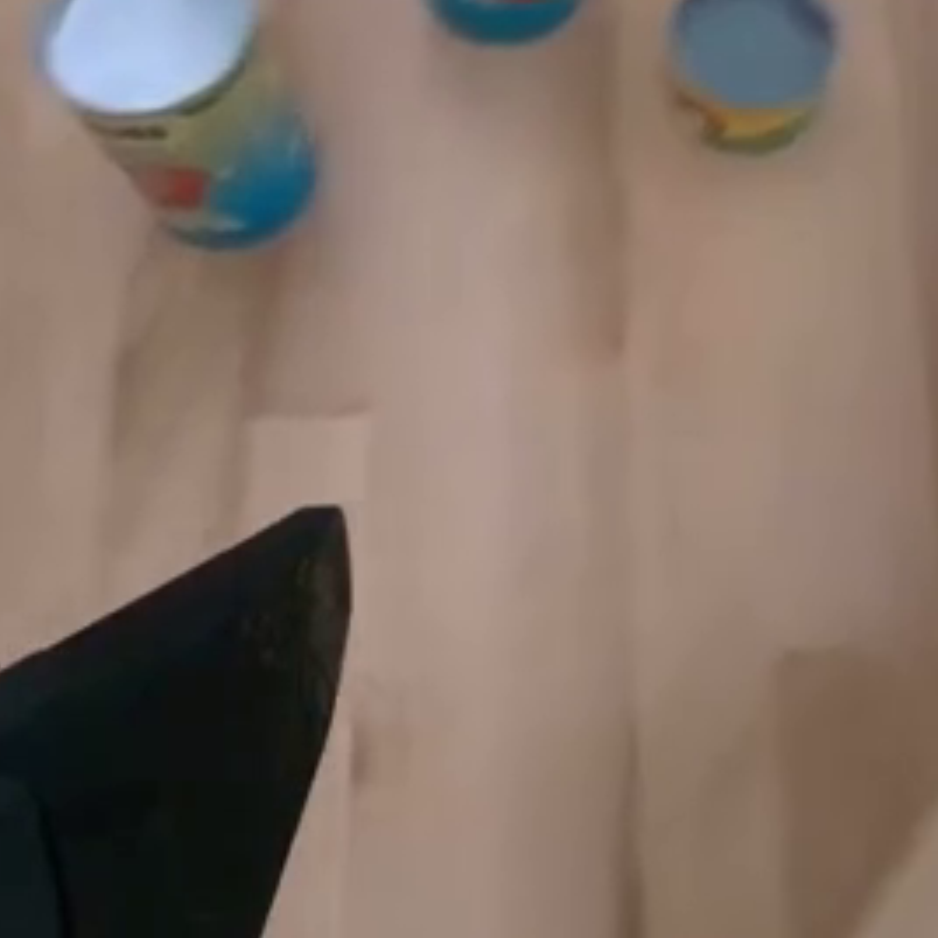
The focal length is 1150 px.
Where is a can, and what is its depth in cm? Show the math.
Position in the image: (152, 54)
Endpoints: (111, 152), (261, 31)
Size in the image = sqrt((261 - 111)^2 + (152 - 31)^2) = 193 px
Actual size: about 6.2 cm
Depth = focal length * actual size / size in the image = 1150 * 6.2 / 193 = 36.9 cm
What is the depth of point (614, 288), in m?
0.427
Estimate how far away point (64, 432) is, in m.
0.406
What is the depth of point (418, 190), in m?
0.440
